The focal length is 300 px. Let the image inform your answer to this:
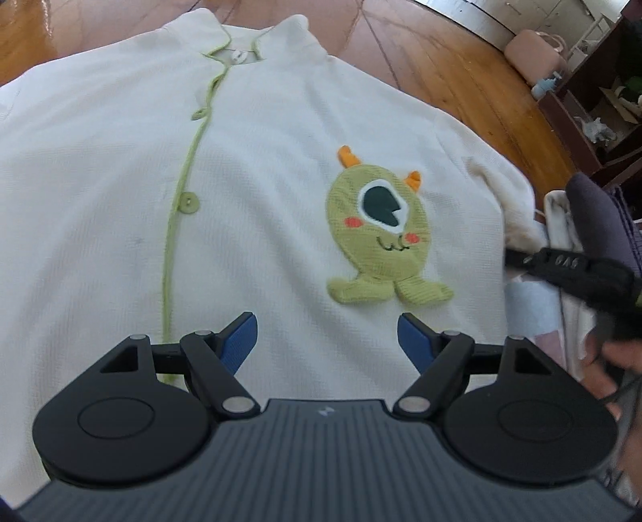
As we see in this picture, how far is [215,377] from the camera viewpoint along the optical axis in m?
0.08

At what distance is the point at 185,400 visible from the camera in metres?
0.06

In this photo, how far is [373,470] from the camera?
4.5cm

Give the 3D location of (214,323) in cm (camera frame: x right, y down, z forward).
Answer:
(-7.0, 3.8, 17.7)

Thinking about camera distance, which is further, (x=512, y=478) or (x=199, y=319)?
(x=199, y=319)

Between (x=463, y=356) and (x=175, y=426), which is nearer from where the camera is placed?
(x=175, y=426)

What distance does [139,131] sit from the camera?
20.4 centimetres

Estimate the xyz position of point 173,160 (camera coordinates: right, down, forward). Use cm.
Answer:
(-12.1, -8.1, 20.5)

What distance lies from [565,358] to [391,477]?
31.1 centimetres

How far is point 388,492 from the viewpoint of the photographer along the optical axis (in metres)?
0.04

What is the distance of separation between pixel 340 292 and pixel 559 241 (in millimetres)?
302

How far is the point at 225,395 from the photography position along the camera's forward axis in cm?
6.9

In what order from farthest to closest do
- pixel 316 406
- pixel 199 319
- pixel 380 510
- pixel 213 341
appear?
pixel 199 319
pixel 213 341
pixel 316 406
pixel 380 510

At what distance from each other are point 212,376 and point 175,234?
0.470ft

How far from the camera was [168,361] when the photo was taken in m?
0.09

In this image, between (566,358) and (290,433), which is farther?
(566,358)

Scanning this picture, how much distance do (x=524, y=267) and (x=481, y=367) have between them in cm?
20.2

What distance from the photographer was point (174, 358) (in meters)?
0.09

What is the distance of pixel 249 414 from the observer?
0.06 meters

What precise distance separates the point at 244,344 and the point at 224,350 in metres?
0.02

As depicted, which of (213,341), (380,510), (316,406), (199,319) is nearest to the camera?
(380,510)

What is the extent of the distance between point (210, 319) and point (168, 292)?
0.03m

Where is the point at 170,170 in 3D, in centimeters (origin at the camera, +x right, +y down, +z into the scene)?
(-12.0, -7.1, 20.1)
